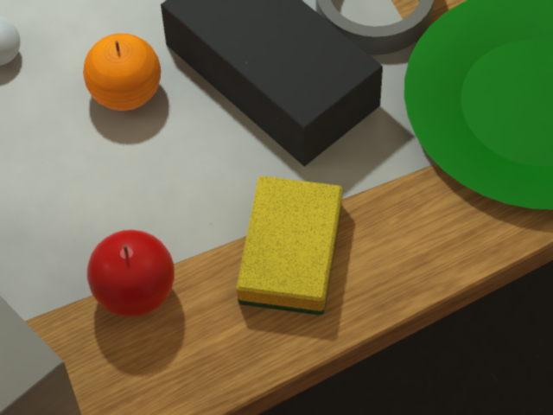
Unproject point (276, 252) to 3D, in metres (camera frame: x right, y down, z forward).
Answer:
(0.000, 0.033, 1.088)

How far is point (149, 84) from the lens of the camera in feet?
3.794

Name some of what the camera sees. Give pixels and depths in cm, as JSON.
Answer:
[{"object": "box", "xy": [277, 67], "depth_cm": 113.9}]

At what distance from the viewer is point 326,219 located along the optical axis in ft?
3.614

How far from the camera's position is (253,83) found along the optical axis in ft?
3.714

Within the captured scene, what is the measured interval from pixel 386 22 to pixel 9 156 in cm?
32.7

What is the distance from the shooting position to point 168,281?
41.92 inches

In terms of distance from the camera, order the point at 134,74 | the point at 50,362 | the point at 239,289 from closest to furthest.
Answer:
the point at 50,362
the point at 239,289
the point at 134,74

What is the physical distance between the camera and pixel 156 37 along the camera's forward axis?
4.018 feet

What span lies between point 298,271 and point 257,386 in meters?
0.088

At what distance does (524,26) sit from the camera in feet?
3.978

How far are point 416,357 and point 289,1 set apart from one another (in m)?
0.673

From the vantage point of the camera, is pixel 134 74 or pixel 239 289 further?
pixel 134 74

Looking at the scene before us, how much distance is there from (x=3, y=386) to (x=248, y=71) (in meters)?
0.320

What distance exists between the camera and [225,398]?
3.467 feet

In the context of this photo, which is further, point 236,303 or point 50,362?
point 236,303

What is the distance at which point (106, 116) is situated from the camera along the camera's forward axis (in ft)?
3.887

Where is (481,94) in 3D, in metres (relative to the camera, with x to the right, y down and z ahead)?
(0.163, -0.090, 1.183)
